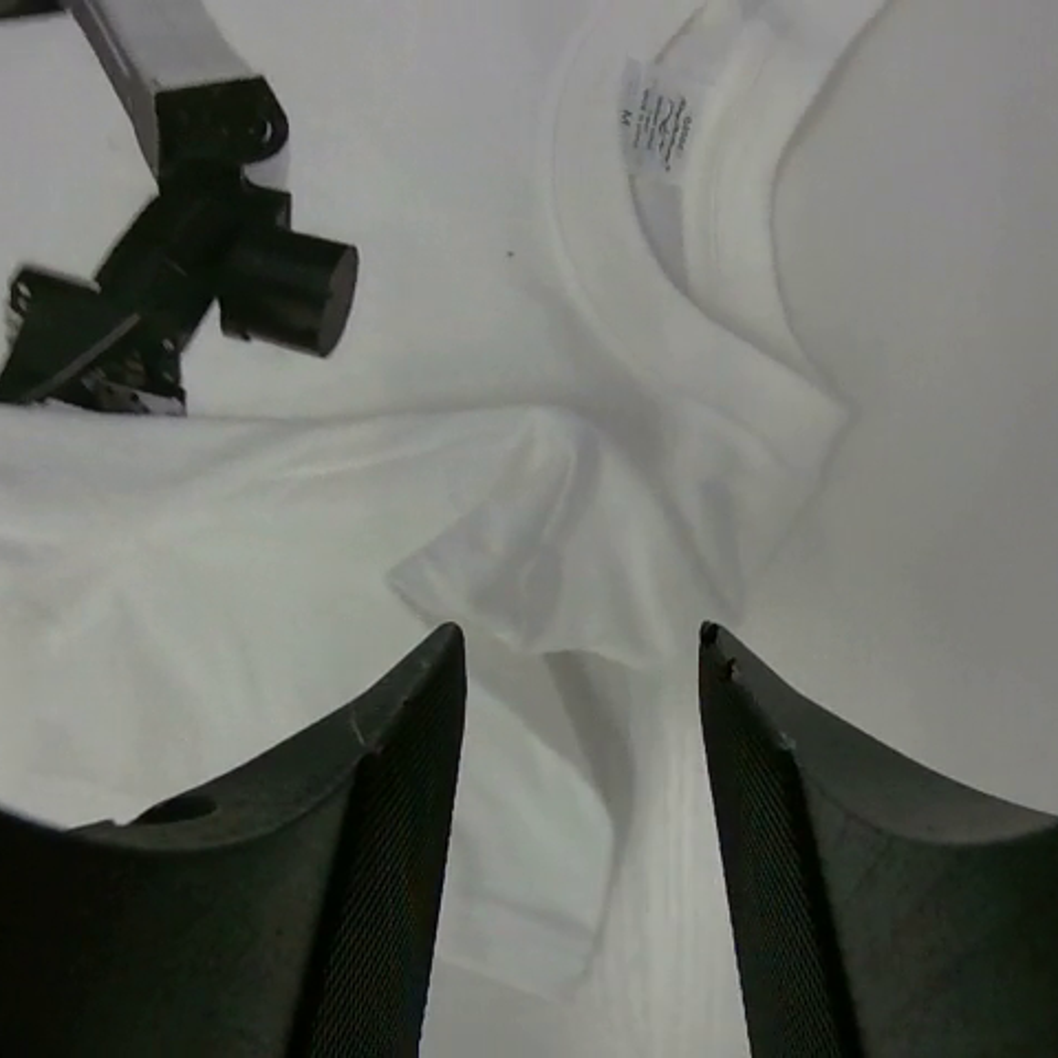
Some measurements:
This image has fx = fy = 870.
From this photo, how wide is the small printed label?
about 2.3 centimeters
Longest visible extent of the small printed label?
about 3.4 centimeters
depth of the small printed label
about 26.8 centimeters
